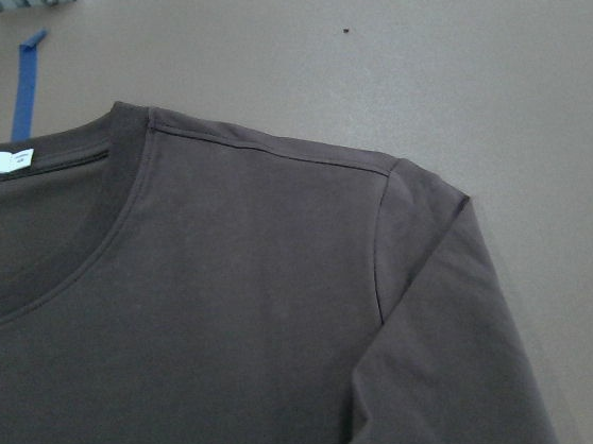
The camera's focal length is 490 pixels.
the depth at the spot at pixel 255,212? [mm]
Approx. 243 millimeters.
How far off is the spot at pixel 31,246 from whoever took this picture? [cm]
Approx. 23.8 centimeters.
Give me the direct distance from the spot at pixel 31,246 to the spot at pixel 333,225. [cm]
Approx. 14.5 centimeters.
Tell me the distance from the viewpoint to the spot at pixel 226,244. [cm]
Approx. 23.6 centimeters.
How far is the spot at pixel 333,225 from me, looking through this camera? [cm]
Approx. 23.8 centimeters.
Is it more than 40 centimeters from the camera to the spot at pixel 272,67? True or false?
False.
